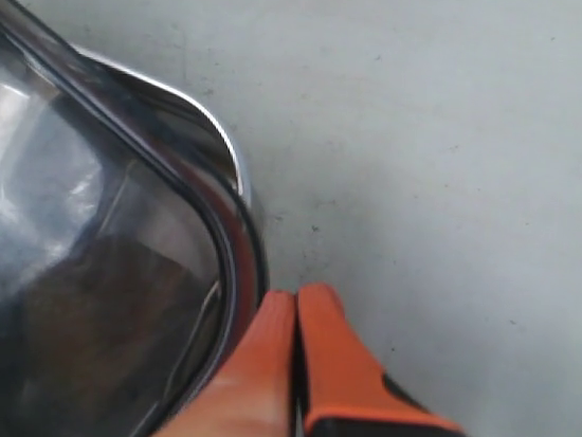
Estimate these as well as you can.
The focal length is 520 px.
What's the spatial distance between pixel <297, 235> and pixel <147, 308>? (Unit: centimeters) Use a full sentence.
The distance separating pixel <297, 235> and pixel <147, 308> is roughly 6.0 cm.
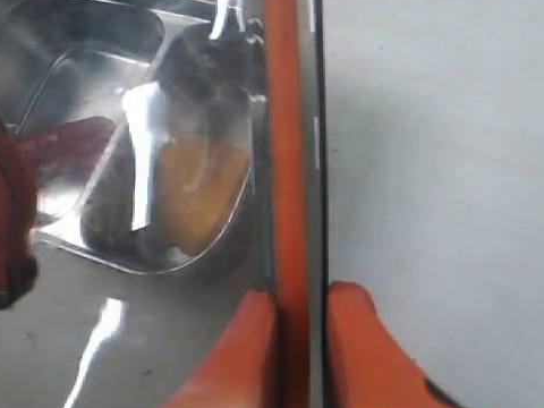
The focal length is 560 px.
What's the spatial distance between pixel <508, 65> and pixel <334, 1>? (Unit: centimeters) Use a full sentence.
The distance separating pixel <508, 65> and pixel <334, 1> is roughly 11.6 cm.
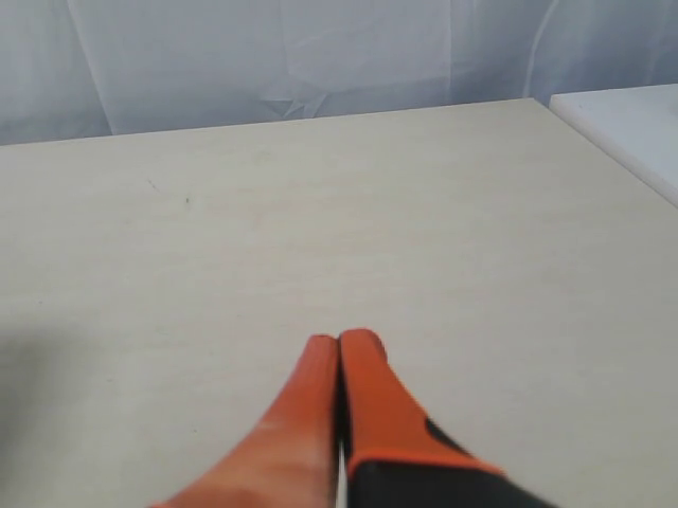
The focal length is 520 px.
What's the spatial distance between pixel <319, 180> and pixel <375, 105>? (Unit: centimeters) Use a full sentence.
The distance separating pixel <319, 180> and pixel <375, 105> is roughly 22.1 cm.
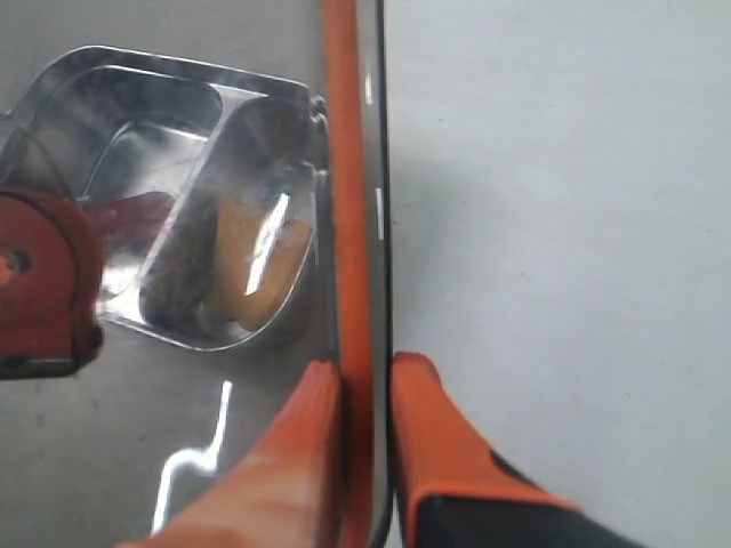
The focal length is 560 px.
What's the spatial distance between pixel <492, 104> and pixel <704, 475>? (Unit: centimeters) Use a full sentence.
The distance separating pixel <492, 104> and pixel <704, 475> is roughly 21.7 cm.
